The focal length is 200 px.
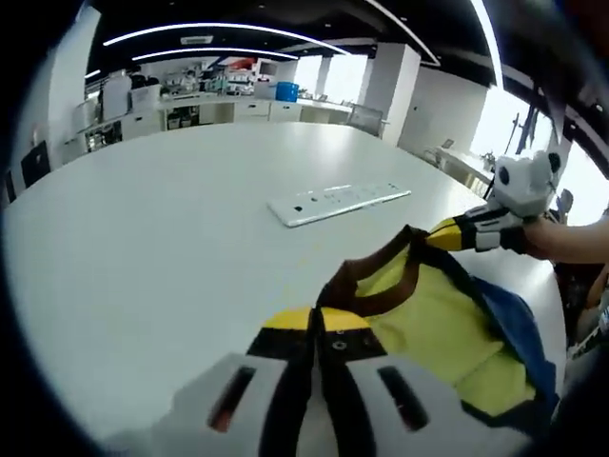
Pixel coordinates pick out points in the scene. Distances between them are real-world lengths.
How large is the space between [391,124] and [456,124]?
1.677 m

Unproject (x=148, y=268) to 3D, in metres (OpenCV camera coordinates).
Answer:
(-0.153, 0.043, 0.136)

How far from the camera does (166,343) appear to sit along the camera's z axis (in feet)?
0.309

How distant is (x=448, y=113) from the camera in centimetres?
341.6

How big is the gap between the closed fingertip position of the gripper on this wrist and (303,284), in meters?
0.044

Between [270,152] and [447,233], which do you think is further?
[270,152]

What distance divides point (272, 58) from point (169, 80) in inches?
148.05

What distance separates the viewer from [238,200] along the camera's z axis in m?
0.249

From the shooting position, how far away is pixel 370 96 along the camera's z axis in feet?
12.217

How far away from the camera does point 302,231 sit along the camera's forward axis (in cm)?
22.4

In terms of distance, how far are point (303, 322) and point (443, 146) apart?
3.460 m

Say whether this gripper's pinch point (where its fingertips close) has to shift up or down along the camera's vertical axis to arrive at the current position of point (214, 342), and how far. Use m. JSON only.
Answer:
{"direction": "down", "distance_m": 0.033}

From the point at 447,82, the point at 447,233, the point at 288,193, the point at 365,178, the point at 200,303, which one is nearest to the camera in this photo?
the point at 200,303

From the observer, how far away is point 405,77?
3146mm

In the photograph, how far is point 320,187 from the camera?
1.048ft

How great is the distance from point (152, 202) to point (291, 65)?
7800 mm

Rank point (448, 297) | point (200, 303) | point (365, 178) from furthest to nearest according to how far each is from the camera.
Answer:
point (365, 178) > point (448, 297) > point (200, 303)

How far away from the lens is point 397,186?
39.5 cm

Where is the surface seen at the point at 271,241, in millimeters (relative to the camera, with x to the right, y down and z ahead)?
(-42, 19, 202)

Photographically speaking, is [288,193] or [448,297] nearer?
[448,297]

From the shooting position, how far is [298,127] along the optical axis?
709mm

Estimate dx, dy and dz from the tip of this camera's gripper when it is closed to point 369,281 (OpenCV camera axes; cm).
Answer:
(5.4, 0.3, 4.8)

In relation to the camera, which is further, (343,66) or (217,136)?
(343,66)

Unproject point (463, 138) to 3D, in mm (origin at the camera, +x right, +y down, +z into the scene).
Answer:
(3450, -1920, 3321)

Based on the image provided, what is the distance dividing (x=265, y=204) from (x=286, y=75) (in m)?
7.637

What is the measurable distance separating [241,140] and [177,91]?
17.794ft

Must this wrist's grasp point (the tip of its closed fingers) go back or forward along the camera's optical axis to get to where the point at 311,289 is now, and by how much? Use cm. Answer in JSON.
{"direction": "forward", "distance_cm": 4.1}
